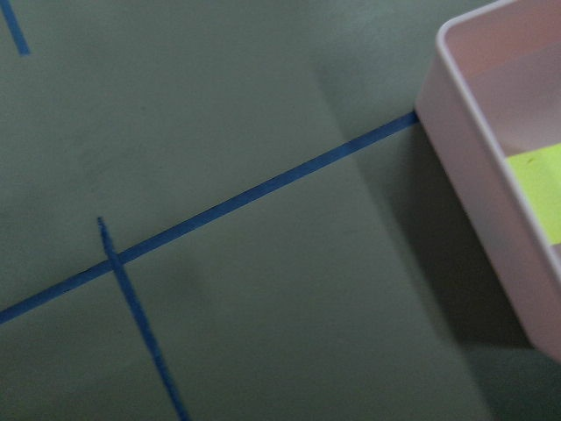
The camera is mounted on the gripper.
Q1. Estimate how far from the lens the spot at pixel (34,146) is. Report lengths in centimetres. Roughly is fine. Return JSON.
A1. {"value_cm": 36}

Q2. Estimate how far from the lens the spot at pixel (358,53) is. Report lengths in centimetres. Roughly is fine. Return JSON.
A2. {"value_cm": 35}

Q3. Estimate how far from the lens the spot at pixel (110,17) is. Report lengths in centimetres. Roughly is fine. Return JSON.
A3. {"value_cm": 37}

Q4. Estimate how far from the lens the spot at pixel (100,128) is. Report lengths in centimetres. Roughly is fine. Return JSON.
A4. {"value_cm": 36}

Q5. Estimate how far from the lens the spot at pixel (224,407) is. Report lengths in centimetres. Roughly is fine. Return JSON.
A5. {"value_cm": 33}

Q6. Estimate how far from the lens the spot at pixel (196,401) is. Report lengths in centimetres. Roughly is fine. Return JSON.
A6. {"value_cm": 33}

